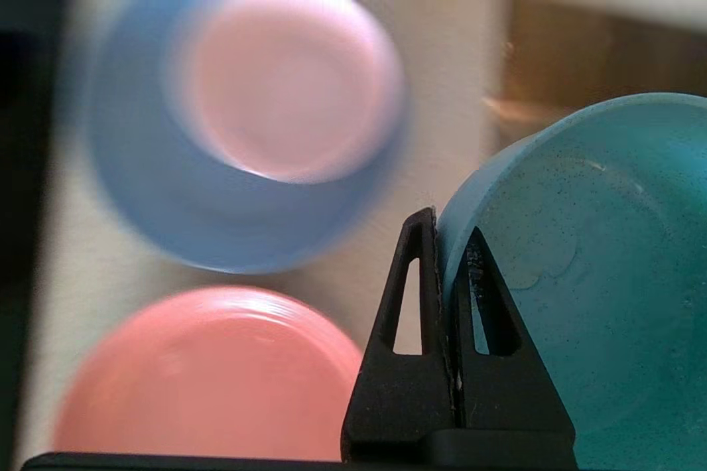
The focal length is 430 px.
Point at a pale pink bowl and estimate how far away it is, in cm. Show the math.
Pixel: (287, 93)
Endpoints: (175, 91), (402, 91)
Size in pixels = 402 − 175 = 227 px
Physical size ≈ 15.4 cm
Depth = focal length × physical size ÷ size in pixels = 430 × 15.4 ÷ 227 = 29.2 cm
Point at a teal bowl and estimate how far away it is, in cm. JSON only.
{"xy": [639, 292], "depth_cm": 17.9}
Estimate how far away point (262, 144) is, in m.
0.285
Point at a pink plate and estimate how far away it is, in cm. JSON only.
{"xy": [215, 379], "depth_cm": 28.1}
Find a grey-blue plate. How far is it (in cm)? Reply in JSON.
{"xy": [162, 205], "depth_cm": 27.5}
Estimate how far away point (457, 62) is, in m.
0.305
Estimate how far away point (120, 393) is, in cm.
26.0
